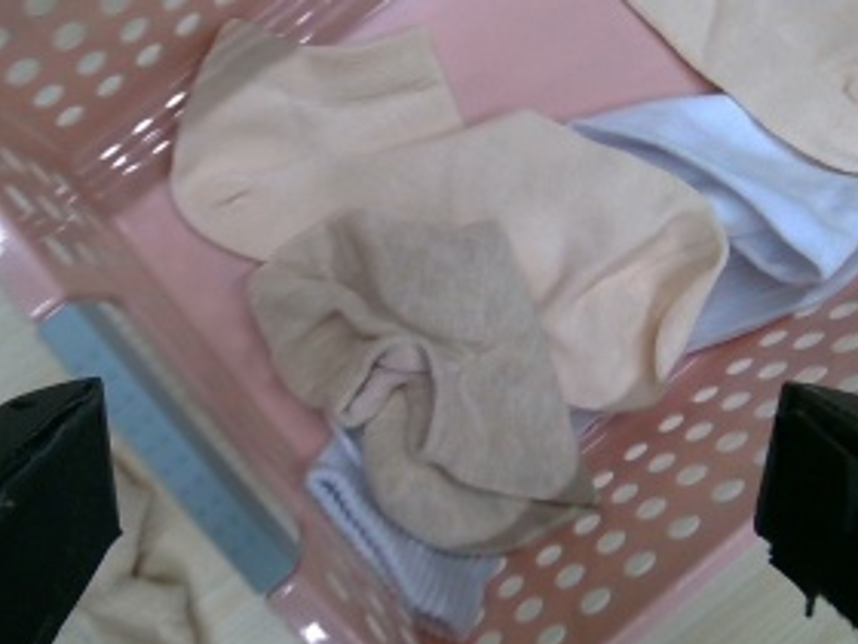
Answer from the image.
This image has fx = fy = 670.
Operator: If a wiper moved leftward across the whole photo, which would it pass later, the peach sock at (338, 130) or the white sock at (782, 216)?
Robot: the peach sock
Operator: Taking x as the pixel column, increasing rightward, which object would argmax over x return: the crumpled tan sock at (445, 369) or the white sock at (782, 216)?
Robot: the white sock
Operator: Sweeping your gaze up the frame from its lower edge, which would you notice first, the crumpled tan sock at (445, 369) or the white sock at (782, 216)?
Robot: the crumpled tan sock
